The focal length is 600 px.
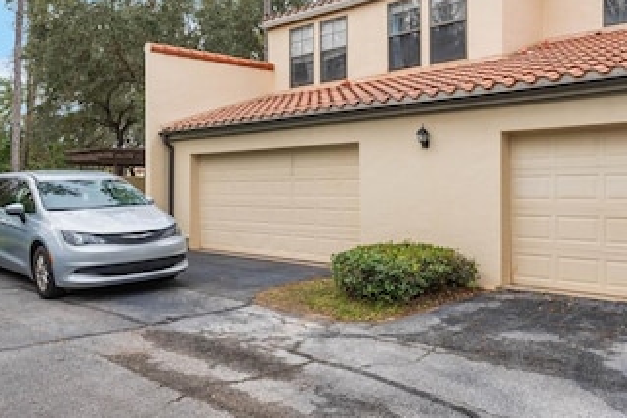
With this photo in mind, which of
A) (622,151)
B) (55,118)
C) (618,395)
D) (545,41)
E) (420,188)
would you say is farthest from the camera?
(55,118)

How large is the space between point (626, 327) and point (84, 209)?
21.7ft

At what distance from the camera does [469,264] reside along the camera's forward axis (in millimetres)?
8017

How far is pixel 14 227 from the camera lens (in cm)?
853

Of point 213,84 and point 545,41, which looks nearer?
point 545,41

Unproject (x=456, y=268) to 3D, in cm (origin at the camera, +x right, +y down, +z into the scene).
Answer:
(182, 75, 783)

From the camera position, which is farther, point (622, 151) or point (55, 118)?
point (55, 118)

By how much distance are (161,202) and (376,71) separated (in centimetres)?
543

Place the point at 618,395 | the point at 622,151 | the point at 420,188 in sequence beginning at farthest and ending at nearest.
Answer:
1. the point at 420,188
2. the point at 622,151
3. the point at 618,395

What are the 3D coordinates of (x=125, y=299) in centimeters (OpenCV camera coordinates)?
(-239, 114, 769)

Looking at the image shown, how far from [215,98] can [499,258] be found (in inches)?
316

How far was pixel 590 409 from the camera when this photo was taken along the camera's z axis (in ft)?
13.8

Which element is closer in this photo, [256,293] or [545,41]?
[256,293]

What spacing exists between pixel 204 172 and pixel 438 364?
8572 mm

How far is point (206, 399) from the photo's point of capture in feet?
14.2

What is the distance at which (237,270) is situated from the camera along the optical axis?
10.0 m

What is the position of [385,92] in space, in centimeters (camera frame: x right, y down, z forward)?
(116, -189, 967)

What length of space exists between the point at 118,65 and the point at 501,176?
16.0 meters

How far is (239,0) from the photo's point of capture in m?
20.2

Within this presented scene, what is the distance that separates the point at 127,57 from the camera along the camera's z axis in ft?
65.7

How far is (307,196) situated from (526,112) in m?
4.29

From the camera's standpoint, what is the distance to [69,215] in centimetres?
785

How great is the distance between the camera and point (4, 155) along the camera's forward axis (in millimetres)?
22080
